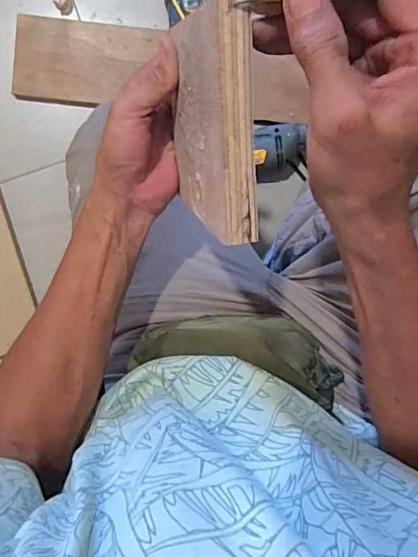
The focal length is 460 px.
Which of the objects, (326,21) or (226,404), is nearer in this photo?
(326,21)

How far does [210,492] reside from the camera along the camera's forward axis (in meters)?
0.26

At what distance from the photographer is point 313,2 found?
0.21 metres

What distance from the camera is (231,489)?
10.30 inches

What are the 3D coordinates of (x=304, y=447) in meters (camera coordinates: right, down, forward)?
(0.059, 0.104, 0.306)

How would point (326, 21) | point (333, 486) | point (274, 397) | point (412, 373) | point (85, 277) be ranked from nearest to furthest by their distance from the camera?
point (326, 21) < point (333, 486) < point (412, 373) < point (274, 397) < point (85, 277)

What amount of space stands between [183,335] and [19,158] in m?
0.49

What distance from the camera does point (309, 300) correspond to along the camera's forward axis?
51.0 centimetres

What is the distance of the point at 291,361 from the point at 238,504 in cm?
18.9

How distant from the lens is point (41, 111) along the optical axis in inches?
28.59

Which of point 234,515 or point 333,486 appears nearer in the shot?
point 234,515

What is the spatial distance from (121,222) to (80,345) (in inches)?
4.32

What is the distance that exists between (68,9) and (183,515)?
752mm

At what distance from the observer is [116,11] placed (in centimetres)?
71.5

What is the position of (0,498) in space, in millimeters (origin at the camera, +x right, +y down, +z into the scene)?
(-133, 138, 307)

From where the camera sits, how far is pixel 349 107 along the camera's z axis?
0.707ft

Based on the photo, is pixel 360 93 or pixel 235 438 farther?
pixel 235 438

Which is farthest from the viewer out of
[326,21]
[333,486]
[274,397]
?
[274,397]

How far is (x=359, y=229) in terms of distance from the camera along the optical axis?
266 mm

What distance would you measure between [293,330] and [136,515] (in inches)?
10.05

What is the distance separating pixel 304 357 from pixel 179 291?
15.1 centimetres

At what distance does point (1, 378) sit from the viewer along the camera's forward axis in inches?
15.85

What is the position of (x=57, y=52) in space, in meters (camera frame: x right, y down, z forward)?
(-0.244, -0.364, 0.703)
